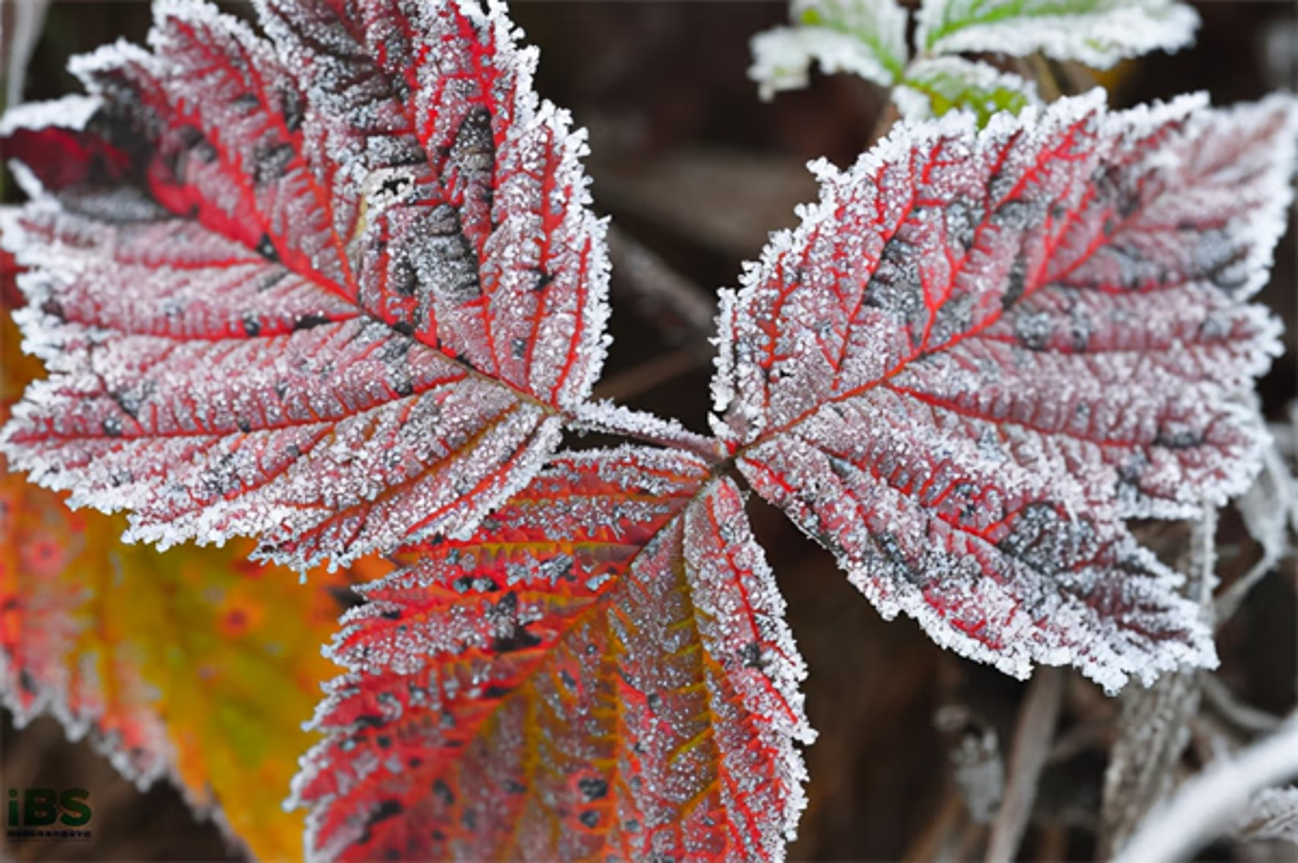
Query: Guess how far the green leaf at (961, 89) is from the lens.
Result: about 6.7 inches
